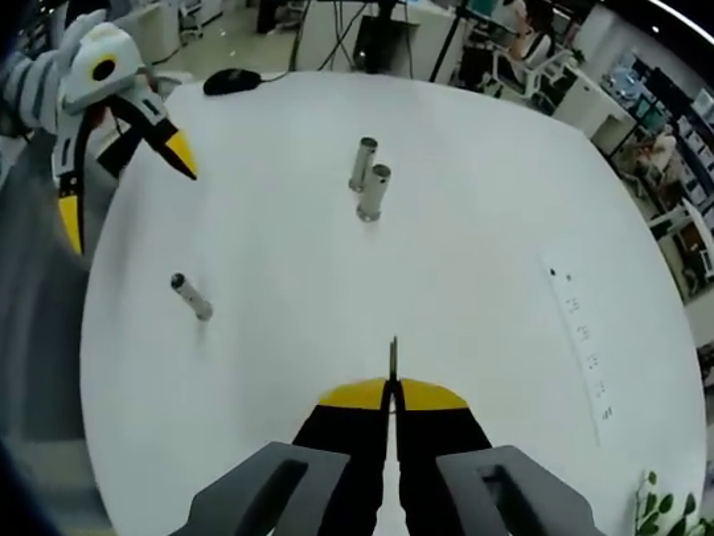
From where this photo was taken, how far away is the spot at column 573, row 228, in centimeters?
approximately 36.8 cm
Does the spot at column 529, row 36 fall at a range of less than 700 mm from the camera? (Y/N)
N
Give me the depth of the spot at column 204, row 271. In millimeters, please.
approximately 247 mm
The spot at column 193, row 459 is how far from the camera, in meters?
approximately 0.166 m
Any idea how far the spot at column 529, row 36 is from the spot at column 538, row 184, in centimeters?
approximately 163.5 cm
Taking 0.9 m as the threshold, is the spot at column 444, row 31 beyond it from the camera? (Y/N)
Y
